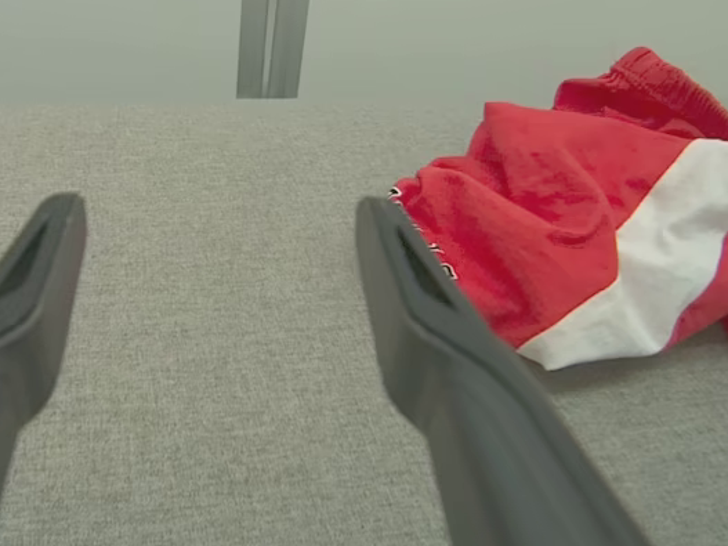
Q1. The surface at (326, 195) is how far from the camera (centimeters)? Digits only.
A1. 37.3

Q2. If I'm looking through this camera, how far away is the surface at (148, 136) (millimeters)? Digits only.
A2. 407

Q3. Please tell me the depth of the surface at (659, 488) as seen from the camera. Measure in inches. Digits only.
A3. 10.6

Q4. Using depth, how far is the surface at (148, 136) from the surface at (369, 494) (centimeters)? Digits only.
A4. 26.7

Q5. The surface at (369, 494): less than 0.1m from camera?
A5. no

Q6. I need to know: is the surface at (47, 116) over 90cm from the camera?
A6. no

